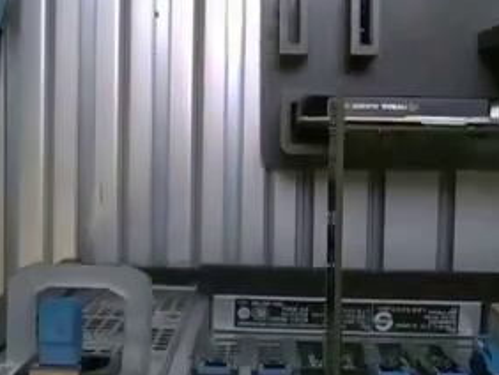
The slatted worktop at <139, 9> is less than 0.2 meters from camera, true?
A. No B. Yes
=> A
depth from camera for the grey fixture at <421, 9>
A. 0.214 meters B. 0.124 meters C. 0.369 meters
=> C
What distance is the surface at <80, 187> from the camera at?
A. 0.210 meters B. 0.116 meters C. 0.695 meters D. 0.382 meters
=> D
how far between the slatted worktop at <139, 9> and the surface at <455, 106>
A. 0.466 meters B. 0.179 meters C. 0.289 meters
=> B
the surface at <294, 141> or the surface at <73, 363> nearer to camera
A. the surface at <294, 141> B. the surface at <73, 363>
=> B
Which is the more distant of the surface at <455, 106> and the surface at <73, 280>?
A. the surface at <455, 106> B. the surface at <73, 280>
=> A
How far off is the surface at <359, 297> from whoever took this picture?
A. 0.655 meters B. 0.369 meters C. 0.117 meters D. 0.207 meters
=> B
